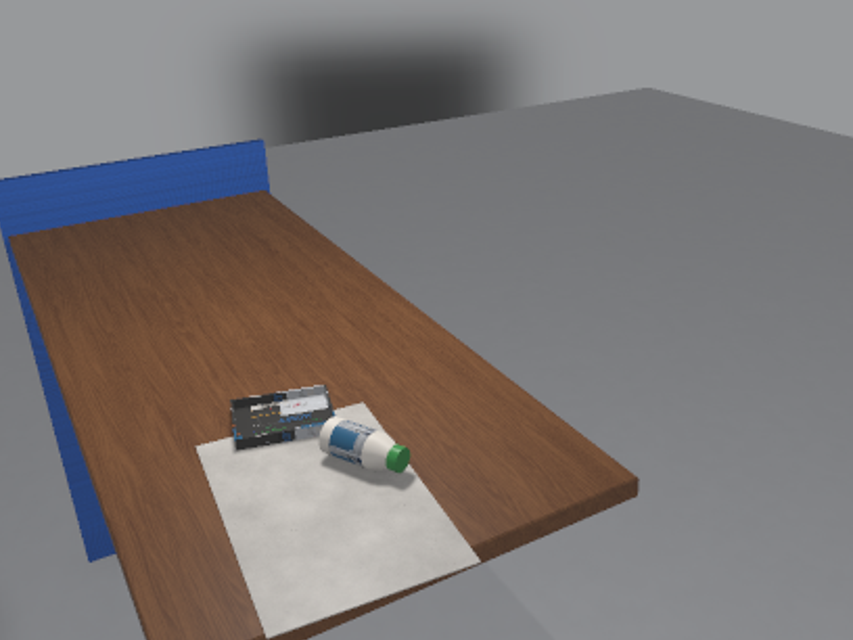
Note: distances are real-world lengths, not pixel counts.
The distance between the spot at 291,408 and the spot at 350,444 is 16.3 cm.
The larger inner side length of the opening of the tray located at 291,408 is 11.9 cm.
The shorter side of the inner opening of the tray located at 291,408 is 9.1 cm.
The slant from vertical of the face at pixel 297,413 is 90 deg.
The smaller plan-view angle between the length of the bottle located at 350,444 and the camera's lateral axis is 33 deg.
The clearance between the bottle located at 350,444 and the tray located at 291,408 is 2.1 cm.
